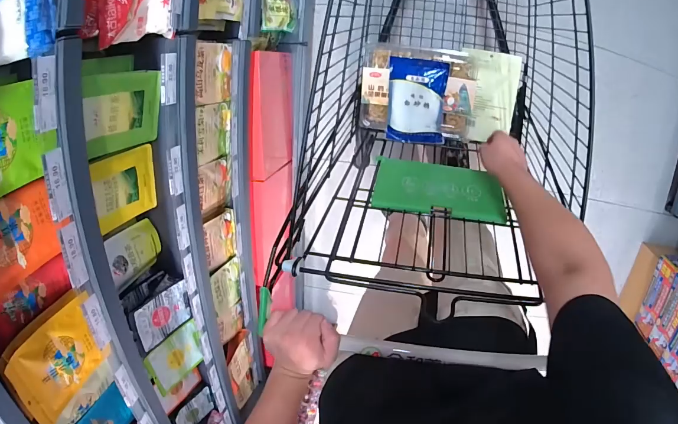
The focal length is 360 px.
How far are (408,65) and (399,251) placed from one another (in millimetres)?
603

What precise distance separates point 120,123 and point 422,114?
63.4 centimetres

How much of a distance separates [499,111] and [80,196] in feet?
2.864

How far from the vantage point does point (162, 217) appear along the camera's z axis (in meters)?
0.765

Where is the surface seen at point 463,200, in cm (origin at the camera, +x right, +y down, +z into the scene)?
(23.4, -2.3, 65.5)

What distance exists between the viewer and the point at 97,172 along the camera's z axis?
0.570m

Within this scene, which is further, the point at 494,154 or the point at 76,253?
the point at 494,154

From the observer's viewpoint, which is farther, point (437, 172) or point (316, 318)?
point (437, 172)

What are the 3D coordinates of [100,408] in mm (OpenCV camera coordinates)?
(-489, 387, 530)

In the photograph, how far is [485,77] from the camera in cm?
77.6

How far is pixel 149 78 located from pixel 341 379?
26.81 inches

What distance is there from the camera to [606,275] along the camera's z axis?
33.3cm

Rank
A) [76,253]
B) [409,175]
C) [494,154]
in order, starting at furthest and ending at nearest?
[409,175] → [494,154] → [76,253]

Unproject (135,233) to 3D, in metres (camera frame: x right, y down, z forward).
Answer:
(-0.464, 0.047, 0.730)

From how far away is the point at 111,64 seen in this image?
609mm

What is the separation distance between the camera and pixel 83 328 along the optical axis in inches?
17.85

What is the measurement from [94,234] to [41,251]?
0.095m

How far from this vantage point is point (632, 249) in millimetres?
1252

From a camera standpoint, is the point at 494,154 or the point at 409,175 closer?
the point at 494,154

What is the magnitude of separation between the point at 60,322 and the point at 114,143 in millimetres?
341

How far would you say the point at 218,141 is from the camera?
0.898 meters

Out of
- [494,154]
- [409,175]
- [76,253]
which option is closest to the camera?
[76,253]

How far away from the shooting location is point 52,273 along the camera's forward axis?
1.374 ft
